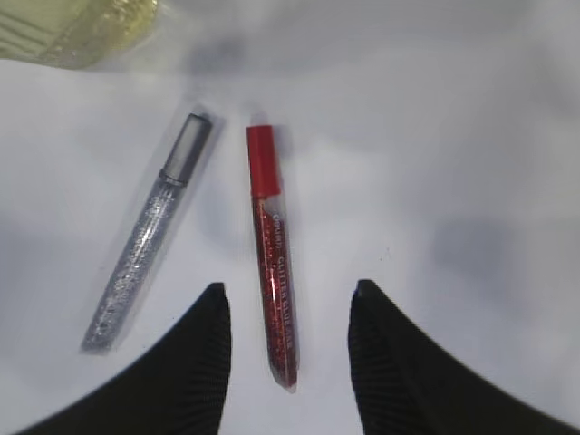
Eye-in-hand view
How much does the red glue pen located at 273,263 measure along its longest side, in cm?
Approx. 12.6 centimeters.
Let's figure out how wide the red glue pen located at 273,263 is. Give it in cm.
Approx. 1.5 centimeters.
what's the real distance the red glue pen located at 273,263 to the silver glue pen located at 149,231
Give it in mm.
Approx. 59 millimeters.
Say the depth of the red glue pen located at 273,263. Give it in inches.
Approx. 8.1 inches.
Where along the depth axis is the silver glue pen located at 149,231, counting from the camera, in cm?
Approx. 20.6 centimeters.
